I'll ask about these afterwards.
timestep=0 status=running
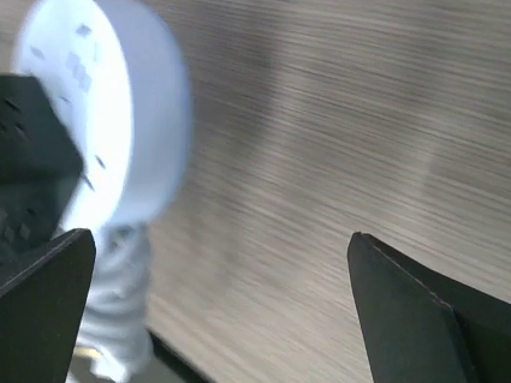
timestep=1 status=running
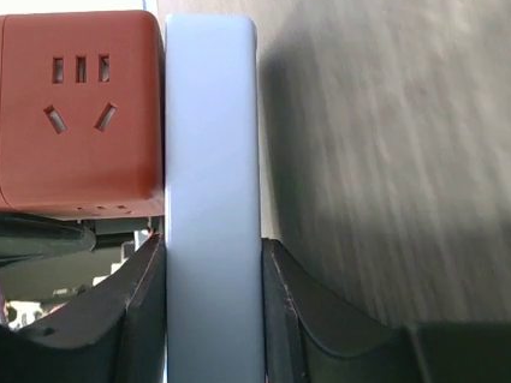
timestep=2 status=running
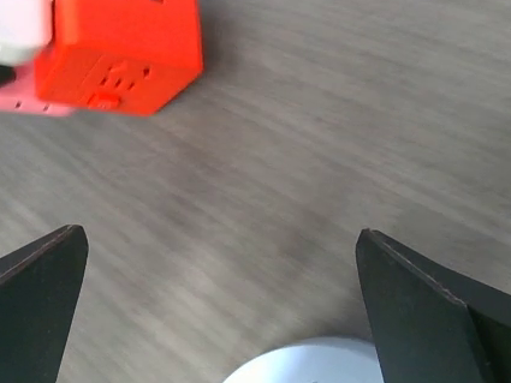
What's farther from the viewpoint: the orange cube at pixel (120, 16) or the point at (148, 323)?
the point at (148, 323)

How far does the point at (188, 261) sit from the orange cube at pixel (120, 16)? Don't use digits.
eleven centimetres

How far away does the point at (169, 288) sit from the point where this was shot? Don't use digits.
twenty-three centimetres

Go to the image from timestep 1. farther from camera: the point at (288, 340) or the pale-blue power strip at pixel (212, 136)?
the pale-blue power strip at pixel (212, 136)

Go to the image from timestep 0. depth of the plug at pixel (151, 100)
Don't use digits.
sixteen centimetres

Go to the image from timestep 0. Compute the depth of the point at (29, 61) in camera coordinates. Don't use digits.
twenty centimetres

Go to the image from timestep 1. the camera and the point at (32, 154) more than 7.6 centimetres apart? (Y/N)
Y

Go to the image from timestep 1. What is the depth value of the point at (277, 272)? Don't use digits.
eleven centimetres

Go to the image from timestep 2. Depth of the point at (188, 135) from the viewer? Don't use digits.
twenty-three centimetres

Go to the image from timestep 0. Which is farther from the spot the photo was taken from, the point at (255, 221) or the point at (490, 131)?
the point at (255, 221)

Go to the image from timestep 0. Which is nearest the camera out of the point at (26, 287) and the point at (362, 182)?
the point at (26, 287)

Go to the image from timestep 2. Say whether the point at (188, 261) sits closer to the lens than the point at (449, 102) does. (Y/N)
N

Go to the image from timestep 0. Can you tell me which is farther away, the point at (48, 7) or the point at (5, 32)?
the point at (5, 32)

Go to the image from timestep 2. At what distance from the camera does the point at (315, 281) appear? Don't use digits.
twenty centimetres

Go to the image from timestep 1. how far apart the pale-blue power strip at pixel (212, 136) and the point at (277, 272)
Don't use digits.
four centimetres

